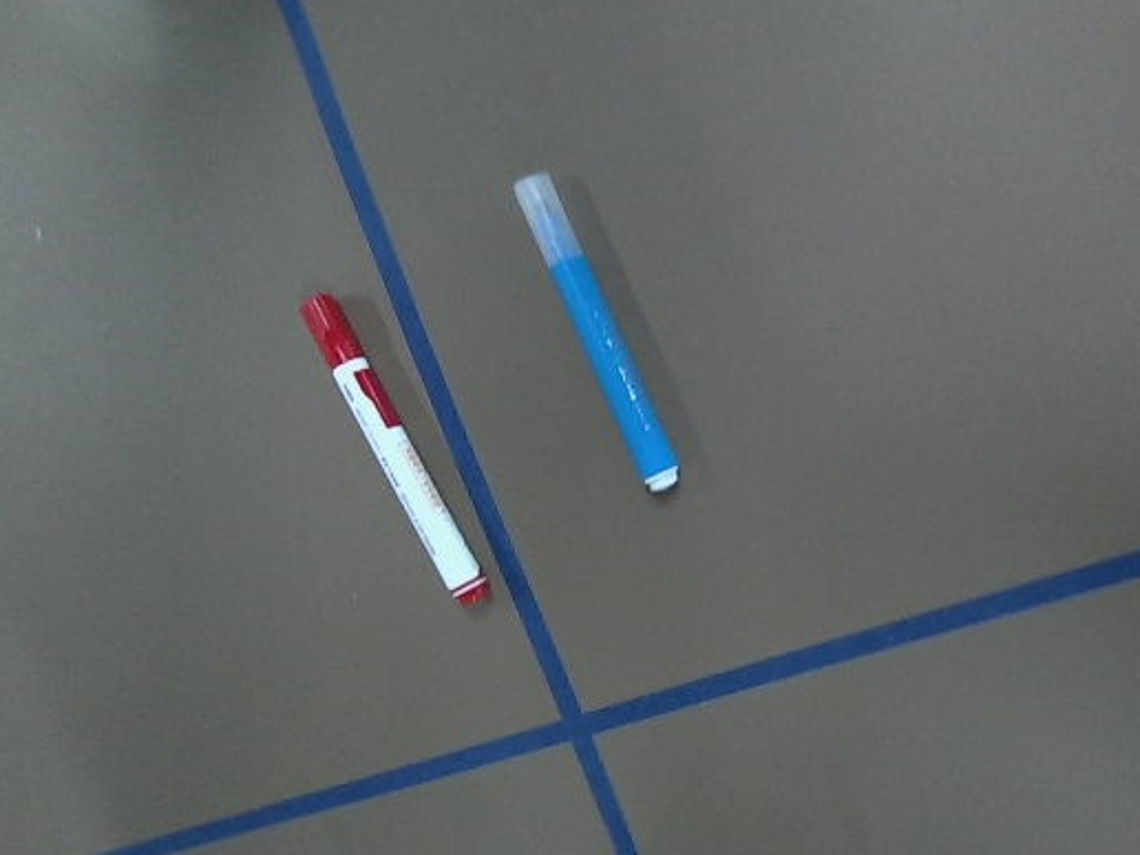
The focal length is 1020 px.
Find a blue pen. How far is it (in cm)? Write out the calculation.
Position in the image: (573, 275)
Endpoints: (529, 175), (667, 488)
Span in the image = √((667 − 529)² + (488 − 175)²) = 342 px
Real span ≈ 13.8 cm
Distance from the camera = focal length × real span ÷ span in the image = 1020 × 13.8 ÷ 342 = 41.2 cm
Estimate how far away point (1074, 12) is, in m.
0.360
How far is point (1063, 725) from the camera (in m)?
0.381
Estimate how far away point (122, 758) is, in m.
0.497
